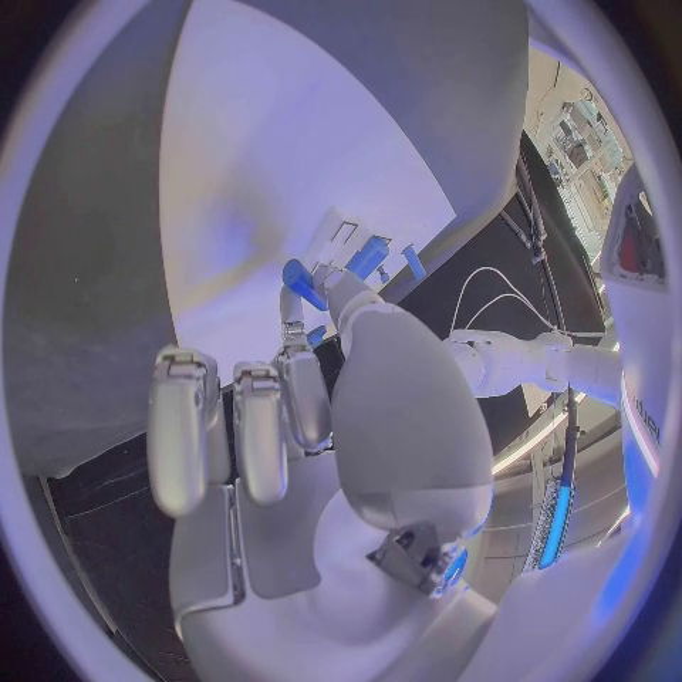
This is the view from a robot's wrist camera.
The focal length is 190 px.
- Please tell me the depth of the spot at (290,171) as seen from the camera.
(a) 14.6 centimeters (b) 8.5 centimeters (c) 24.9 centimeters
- b
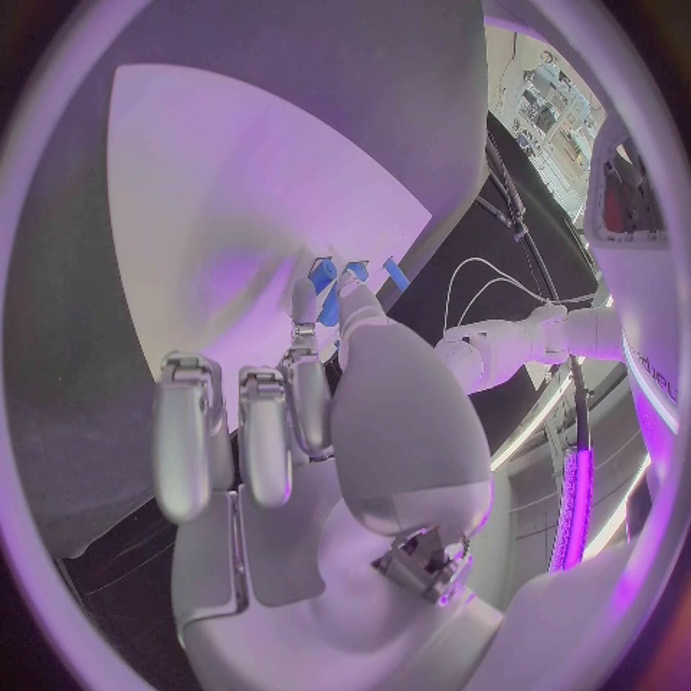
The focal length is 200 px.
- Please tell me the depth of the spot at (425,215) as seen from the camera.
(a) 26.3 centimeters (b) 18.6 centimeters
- a
